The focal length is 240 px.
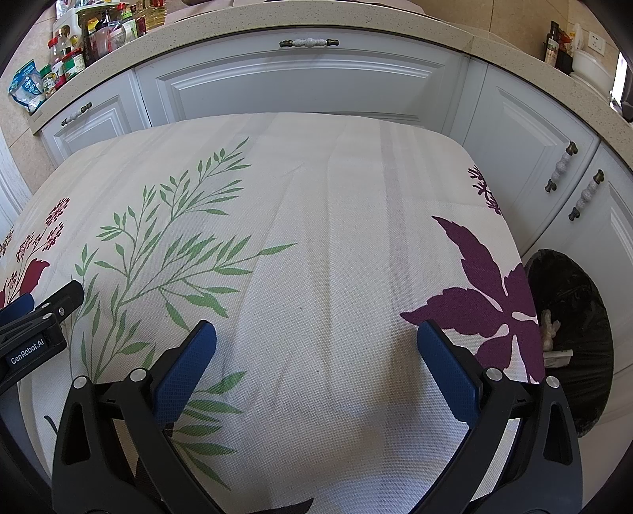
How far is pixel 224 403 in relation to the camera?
0.088 metres

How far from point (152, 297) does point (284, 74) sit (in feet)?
1.643

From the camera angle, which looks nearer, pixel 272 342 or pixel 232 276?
pixel 272 342

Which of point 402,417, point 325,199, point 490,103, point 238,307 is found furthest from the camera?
point 490,103

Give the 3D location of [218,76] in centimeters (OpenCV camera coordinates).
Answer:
(-20.8, -37.5, 38.2)

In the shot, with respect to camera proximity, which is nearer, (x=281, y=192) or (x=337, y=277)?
(x=337, y=277)

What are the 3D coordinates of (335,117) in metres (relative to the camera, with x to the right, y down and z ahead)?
(0.021, -0.158, 0.250)

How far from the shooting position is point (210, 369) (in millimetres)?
97

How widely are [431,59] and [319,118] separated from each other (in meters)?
0.428

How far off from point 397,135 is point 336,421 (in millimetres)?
258

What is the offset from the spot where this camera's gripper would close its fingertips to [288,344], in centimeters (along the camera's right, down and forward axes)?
(-1.5, 0.5, -2.2)

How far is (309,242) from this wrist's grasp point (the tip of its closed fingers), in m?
0.046

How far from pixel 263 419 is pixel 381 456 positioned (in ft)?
0.177

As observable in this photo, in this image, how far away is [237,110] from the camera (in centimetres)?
45.9

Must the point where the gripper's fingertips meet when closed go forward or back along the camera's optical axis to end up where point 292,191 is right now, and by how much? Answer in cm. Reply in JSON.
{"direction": "forward", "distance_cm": 4.0}

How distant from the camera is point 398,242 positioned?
142 millimetres

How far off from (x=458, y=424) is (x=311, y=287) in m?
0.104

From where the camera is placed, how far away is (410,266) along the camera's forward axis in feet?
0.433

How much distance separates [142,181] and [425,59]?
1.998ft

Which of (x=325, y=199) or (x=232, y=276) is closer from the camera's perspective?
(x=232, y=276)

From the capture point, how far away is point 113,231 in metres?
0.149

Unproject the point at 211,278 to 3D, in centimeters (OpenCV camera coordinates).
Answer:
(-5.9, 1.3, 12.7)

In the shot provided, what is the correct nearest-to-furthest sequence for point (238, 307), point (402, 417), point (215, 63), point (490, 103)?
point (402, 417)
point (238, 307)
point (215, 63)
point (490, 103)

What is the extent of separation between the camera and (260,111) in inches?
18.62

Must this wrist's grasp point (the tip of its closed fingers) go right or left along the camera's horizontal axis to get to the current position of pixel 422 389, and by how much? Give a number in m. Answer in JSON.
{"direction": "right", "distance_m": 0.047}

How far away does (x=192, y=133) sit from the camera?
0.794ft

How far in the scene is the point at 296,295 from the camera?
12.2cm
